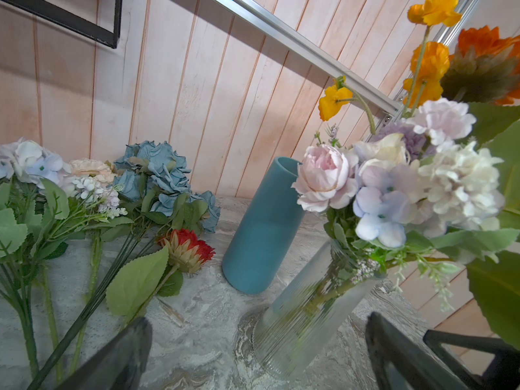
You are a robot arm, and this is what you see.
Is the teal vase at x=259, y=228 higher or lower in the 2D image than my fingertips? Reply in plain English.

In the 2D image, the teal vase at x=259, y=228 appears higher than the fingertips.

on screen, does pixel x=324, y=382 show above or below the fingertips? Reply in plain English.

Pixel x=324, y=382 appears below the fingertips in the picture.

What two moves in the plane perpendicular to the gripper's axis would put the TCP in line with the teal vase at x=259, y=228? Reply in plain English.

The in-plane displacement from the gripper axis to the teal vase at x=259, y=228 amounts to 7 millimeters right and 92 millimeters down.

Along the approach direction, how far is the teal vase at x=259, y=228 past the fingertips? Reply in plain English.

Moving straight along its axis, the tool tip reaches the level of the teal vase at x=259, y=228 after 211 millimeters.

